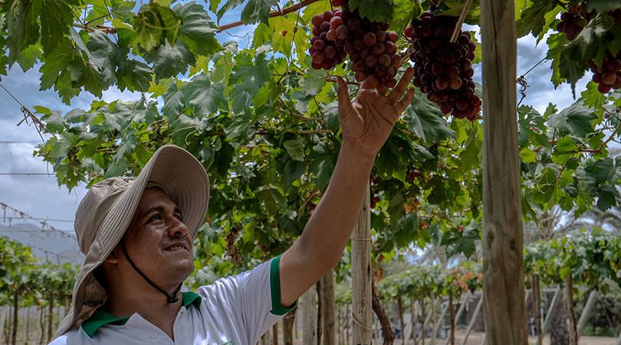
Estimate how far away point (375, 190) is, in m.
3.83
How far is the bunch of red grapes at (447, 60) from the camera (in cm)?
127.1
